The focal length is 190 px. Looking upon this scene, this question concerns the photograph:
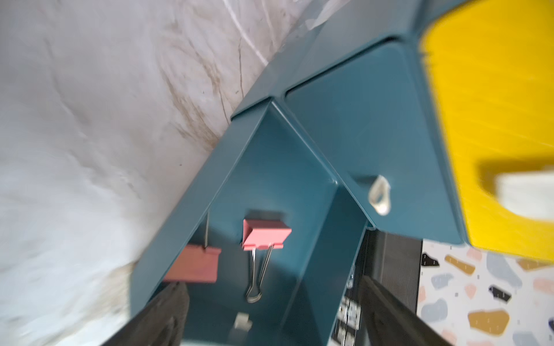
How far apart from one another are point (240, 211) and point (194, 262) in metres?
0.059

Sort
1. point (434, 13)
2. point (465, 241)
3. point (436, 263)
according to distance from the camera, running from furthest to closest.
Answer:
1. point (436, 263)
2. point (465, 241)
3. point (434, 13)

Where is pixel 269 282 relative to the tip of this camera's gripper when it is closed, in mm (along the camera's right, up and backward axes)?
(-5, -57, -124)

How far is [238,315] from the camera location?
0.191 m

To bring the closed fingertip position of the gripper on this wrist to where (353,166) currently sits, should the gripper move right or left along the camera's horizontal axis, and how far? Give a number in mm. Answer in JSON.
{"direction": "right", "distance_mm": 59}

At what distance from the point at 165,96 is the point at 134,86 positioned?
20mm

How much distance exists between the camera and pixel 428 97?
81mm

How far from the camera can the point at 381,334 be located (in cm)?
7.7

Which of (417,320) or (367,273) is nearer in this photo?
(417,320)

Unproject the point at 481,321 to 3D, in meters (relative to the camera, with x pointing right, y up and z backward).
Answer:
(0.390, -0.247, -0.363)

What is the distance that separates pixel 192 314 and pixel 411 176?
18.0cm

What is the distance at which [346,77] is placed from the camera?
92 millimetres

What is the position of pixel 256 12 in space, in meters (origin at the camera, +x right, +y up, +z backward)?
(-0.019, 0.167, -0.206)

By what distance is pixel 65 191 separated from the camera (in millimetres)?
121

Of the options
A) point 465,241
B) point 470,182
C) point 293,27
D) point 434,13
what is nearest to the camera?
point 434,13

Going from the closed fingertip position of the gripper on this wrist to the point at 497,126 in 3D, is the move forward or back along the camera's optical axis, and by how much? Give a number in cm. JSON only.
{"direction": "back", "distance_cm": 1.8}

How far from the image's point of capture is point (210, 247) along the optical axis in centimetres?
16.4

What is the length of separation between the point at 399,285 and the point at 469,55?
32.8 centimetres

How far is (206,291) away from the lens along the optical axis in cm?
17.5

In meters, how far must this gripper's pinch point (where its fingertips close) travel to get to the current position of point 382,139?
0.096

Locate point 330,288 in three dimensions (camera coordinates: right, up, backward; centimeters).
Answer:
(6.3, -11.2, -21.4)

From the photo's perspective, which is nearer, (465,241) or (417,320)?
(417,320)

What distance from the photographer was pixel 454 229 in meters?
0.146

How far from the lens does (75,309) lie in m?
0.124

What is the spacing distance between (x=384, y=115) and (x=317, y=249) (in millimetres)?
190

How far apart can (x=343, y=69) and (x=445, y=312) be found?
0.542 meters

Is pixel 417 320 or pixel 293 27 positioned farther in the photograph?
pixel 293 27
